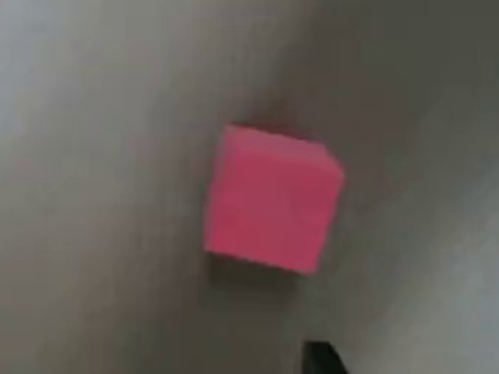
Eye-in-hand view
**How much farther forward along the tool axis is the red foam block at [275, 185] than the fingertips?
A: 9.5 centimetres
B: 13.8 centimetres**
B

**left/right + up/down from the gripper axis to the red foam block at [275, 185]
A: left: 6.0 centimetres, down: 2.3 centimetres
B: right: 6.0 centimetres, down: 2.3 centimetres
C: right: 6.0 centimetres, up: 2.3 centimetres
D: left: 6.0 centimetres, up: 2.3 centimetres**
C

